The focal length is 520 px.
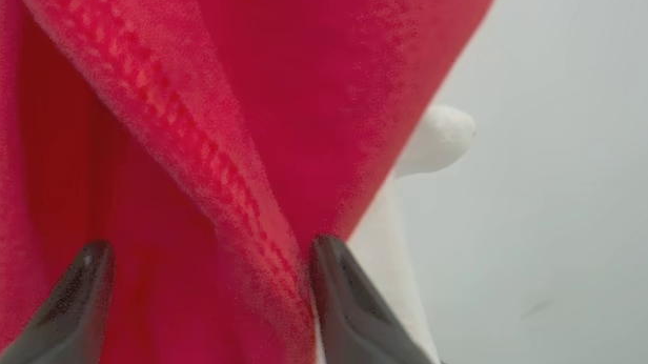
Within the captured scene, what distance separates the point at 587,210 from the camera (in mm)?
556

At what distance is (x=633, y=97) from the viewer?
1.660 ft

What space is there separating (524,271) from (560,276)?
3.2 centimetres

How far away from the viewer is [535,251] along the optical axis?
59.5 centimetres

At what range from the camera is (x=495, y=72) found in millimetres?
549

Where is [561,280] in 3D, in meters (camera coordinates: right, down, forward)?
(0.235, 0.102, 0.593)

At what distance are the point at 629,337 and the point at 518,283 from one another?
10.8 centimetres

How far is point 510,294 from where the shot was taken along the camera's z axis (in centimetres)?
62.6

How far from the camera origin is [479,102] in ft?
1.863

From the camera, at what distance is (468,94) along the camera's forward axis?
568 mm

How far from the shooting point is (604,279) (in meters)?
0.571

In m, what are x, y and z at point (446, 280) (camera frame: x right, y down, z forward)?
(0.140, 0.117, 0.659)

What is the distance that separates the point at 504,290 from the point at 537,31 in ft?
0.893
